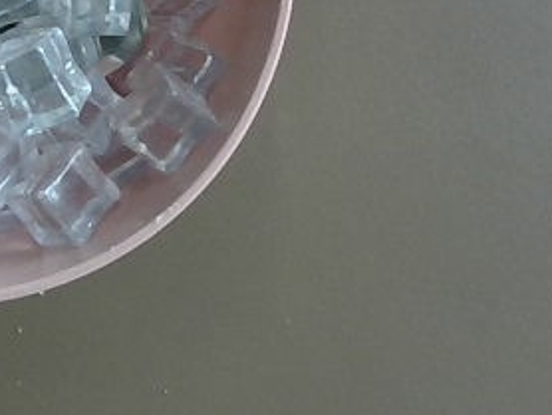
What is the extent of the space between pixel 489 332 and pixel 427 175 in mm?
68

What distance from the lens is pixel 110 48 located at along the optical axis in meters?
0.269

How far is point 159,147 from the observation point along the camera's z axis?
10.93 inches

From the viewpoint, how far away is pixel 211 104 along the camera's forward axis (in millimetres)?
282

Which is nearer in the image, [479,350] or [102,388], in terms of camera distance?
[102,388]

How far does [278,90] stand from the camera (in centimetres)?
35.7

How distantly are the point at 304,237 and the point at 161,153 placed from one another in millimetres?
103

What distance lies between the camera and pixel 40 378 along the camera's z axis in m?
0.354

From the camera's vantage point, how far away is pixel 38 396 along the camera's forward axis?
13.95 inches

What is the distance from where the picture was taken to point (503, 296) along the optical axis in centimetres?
38.4

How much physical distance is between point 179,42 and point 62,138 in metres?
0.049

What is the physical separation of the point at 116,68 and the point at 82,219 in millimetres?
47

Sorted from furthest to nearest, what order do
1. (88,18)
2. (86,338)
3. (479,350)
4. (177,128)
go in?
(479,350) → (86,338) → (177,128) → (88,18)

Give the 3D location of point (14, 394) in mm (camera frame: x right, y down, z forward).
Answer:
(-100, 72, 353)

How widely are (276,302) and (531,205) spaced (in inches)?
4.31

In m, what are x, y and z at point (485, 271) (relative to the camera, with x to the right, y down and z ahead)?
(0.083, 0.025, 0.381)

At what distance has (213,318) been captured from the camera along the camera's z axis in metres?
0.363

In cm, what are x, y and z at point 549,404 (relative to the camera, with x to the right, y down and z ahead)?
(10.9, 7.9, 39.3)

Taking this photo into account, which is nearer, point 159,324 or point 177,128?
point 177,128

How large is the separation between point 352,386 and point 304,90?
0.390 feet

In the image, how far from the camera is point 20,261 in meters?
0.273

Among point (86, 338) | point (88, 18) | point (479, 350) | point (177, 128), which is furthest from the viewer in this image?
point (479, 350)
